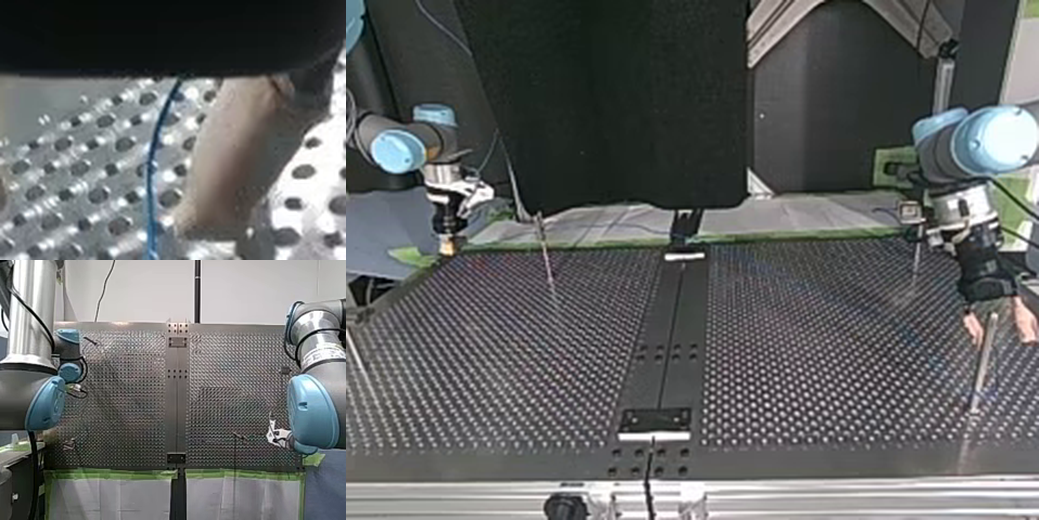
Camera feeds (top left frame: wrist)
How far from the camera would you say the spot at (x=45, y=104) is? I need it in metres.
0.329 m.
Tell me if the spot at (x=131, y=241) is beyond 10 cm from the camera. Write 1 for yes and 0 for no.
1
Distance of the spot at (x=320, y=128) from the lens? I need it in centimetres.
26.7 cm.
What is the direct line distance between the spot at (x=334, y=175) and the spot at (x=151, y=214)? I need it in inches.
2.4 in.
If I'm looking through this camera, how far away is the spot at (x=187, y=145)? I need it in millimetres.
280 mm.
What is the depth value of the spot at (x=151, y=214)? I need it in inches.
9.9 in.
